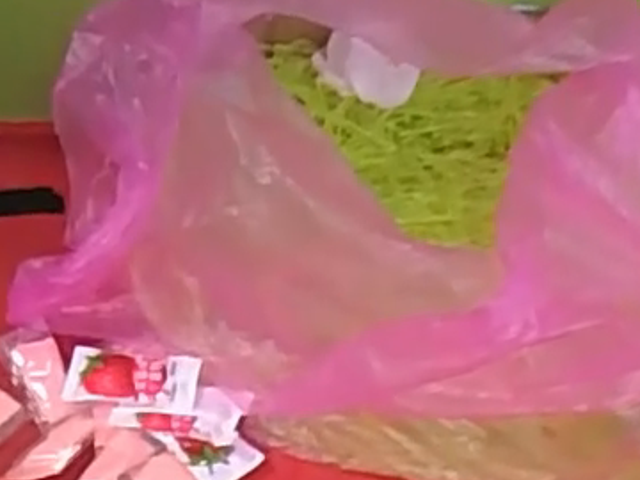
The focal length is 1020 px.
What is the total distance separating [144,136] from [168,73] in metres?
0.030

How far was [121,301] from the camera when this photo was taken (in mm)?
462

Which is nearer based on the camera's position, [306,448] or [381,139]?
[306,448]

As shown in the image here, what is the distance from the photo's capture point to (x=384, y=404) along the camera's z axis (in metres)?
0.396

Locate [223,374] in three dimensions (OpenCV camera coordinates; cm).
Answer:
(-4.2, 5.9, 44.7)

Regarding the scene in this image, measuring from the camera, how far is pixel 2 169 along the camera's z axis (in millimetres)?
528

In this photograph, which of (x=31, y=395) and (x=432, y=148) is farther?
(x=432, y=148)

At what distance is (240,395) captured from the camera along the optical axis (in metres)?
0.438

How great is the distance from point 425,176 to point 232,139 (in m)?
0.129

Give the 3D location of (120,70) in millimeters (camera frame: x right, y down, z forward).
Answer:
(-82, -70, 418)

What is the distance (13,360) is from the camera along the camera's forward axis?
454mm

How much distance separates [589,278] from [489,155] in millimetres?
141

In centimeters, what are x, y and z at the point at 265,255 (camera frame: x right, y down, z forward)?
(-2.2, 0.6, 42.1)

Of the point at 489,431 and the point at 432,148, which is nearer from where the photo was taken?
the point at 489,431

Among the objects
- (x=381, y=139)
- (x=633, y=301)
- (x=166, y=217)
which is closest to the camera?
(x=633, y=301)

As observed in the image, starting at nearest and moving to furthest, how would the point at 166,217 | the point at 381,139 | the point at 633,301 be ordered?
1. the point at 633,301
2. the point at 166,217
3. the point at 381,139

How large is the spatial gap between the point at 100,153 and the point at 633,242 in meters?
0.221

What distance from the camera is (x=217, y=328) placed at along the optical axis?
17.67 inches

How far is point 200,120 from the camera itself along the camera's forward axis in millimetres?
423

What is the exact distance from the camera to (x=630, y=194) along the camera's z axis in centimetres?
41.9

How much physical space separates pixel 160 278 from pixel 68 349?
54 millimetres

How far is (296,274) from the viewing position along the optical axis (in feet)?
1.384
